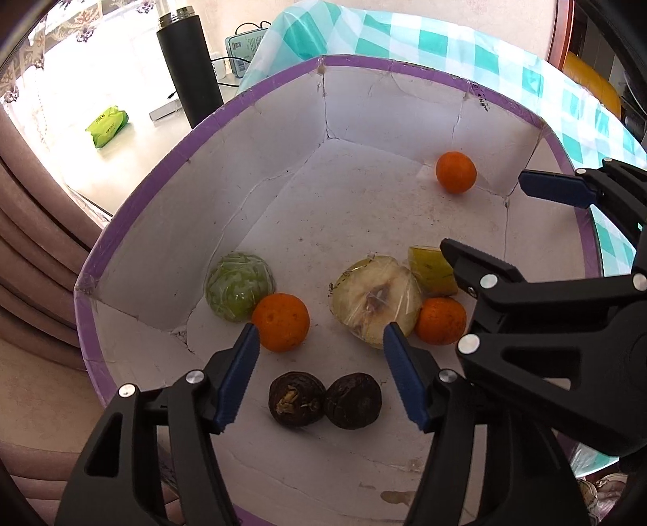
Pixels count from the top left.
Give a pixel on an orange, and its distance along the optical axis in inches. (280, 321), 6.3 in
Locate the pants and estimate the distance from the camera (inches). I can't tell, because I don't see any pants.
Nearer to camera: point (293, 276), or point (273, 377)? Point (273, 377)
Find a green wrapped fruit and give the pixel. (239, 285)
